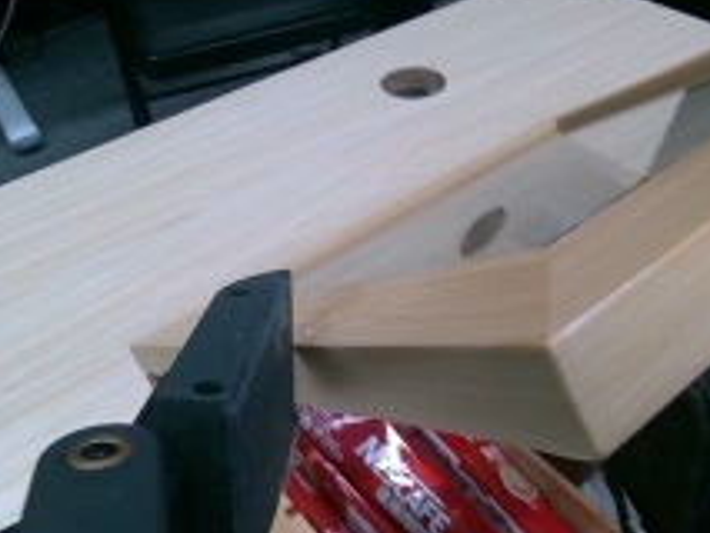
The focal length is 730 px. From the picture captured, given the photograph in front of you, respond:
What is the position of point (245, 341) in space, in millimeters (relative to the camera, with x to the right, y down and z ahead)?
(-13, 9, 83)

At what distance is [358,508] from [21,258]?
0.990 ft

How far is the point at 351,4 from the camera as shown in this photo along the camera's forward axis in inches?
47.98

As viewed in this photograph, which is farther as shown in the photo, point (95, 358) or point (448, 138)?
point (448, 138)

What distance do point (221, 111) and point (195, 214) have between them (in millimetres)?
124

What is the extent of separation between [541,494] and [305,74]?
434 millimetres

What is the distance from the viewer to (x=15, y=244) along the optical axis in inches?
17.45

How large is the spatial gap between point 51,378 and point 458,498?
0.772 feet

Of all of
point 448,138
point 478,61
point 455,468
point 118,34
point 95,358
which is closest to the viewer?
point 455,468

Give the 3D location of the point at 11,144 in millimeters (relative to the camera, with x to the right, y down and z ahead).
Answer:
(-798, -282, 1725)

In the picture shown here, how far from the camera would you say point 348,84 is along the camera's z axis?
563 millimetres

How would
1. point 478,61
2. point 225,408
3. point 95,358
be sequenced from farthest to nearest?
point 478,61 → point 95,358 → point 225,408

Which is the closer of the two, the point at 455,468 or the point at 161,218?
the point at 455,468

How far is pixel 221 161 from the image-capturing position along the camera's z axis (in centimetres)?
49.6

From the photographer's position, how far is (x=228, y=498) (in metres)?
0.07

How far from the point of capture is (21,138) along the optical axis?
172.0 centimetres

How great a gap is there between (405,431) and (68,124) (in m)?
1.78

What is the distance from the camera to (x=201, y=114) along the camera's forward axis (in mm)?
543

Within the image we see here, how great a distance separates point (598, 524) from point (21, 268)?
35.2cm

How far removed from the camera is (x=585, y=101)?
524mm

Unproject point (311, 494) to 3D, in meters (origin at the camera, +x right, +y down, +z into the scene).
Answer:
(-0.014, 0.074, 0.232)

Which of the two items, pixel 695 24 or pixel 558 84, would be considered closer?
pixel 558 84

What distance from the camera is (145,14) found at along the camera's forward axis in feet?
3.96
